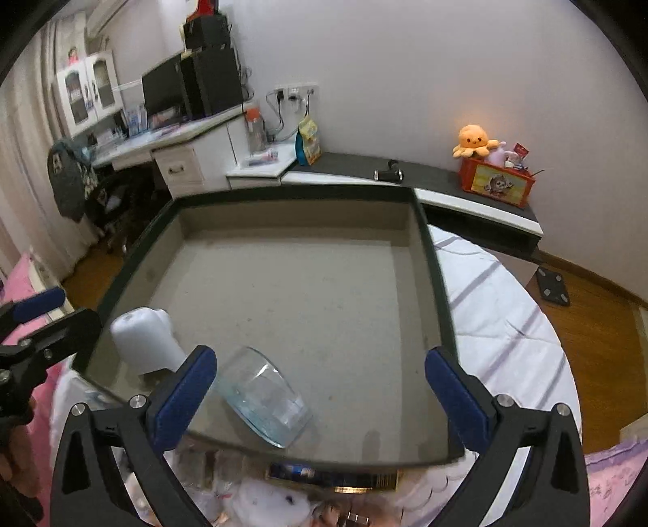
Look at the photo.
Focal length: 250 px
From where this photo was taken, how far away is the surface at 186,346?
187 mm, roughly.
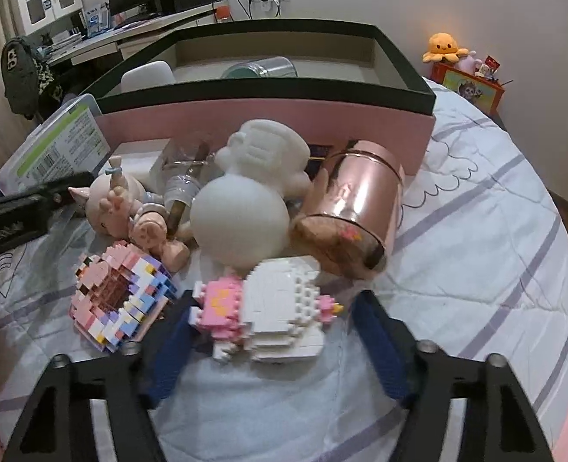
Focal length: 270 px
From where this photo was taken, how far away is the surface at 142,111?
149 mm, roughly.
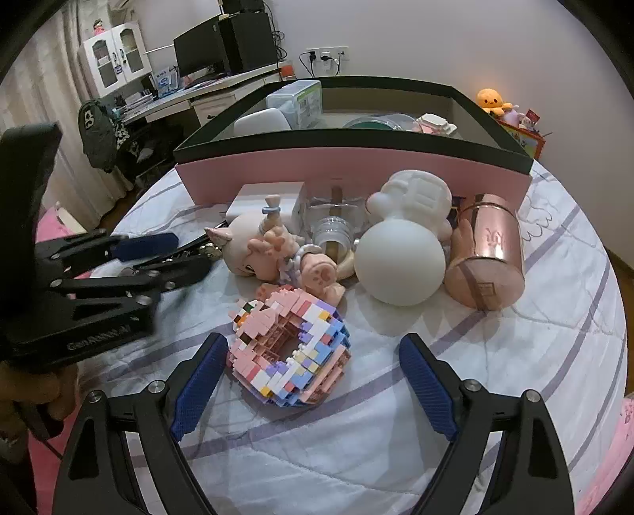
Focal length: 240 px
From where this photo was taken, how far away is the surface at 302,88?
209 mm, roughly.
